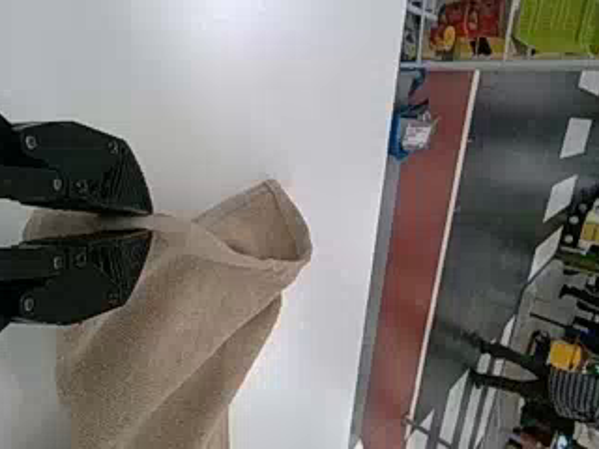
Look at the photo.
How far away from the viewer does the spot at (472, 161) sit? (Unit: m) Just the number. Answer: 3.087
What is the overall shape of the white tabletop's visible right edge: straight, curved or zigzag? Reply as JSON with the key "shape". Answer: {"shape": "straight"}
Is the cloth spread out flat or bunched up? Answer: Bunched up, with loose folds
From where the camera stands, is the spot at (242, 418) or the crumpled tan fabric towel @ (163, 337) closer? Answer: crumpled tan fabric towel @ (163, 337)
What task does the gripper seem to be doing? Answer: Handling a cloth, perhaps folding it
